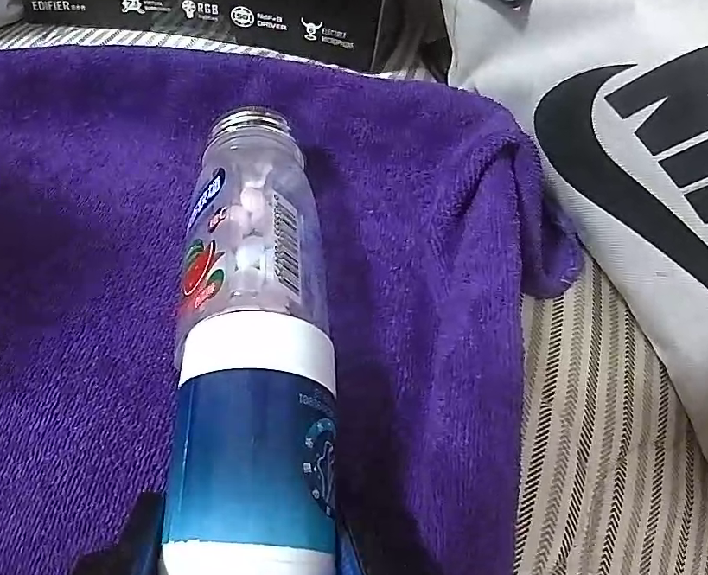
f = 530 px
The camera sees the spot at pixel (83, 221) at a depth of 160 millimetres.
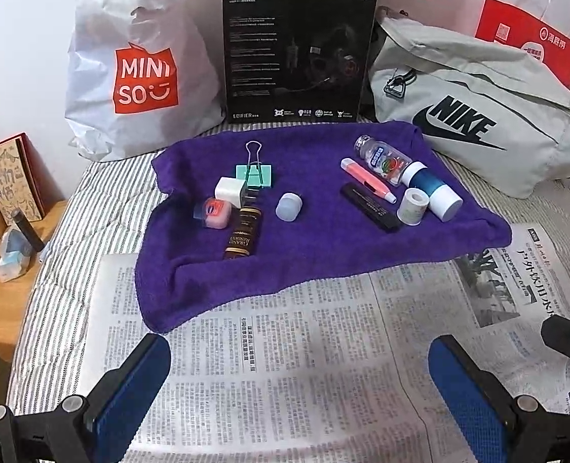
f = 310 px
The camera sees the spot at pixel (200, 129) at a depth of 440 millimetres.
